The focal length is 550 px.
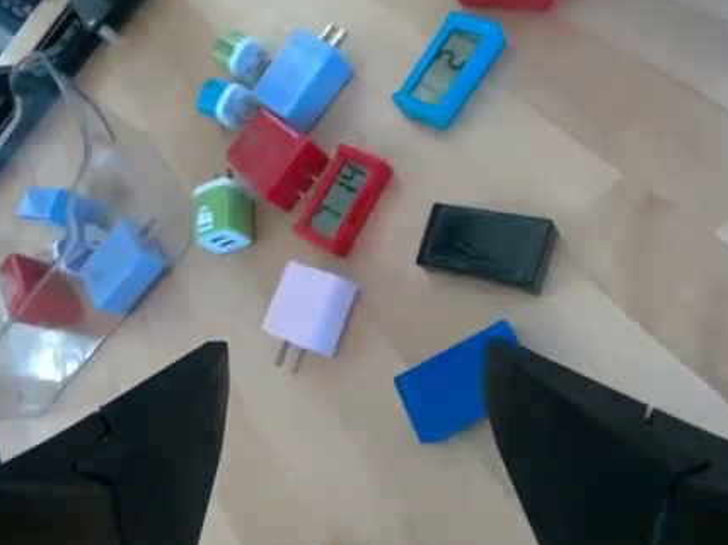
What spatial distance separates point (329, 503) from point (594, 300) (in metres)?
0.168

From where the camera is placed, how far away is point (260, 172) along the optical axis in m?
0.353

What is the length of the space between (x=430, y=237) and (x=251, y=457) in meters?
0.166

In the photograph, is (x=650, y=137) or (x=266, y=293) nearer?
(x=650, y=137)

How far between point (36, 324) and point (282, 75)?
24.1 cm

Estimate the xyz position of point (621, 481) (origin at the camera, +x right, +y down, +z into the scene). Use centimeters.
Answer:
(3.1, 2.5, 7.0)

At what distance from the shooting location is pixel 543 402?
87mm

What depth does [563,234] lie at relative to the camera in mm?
280

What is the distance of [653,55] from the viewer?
11.23 inches

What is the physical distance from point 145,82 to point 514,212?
14.58 inches

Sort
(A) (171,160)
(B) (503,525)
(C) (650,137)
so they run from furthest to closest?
(A) (171,160)
(C) (650,137)
(B) (503,525)

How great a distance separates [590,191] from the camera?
0.280 metres

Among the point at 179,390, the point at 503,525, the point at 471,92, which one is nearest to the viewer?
the point at 179,390

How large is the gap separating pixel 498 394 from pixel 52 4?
0.754m

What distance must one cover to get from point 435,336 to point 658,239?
4.38 inches

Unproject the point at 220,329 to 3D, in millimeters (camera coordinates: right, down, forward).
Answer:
(-96, 38, 363)

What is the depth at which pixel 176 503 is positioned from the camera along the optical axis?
0.075 m

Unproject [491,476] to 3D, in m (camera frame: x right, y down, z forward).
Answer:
(0.058, 0.094, 0.262)

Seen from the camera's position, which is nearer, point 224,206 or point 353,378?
point 353,378

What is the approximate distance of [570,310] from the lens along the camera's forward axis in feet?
0.881

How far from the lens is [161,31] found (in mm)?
504

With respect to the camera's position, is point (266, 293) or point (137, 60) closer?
point (266, 293)

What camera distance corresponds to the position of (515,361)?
9.6 centimetres
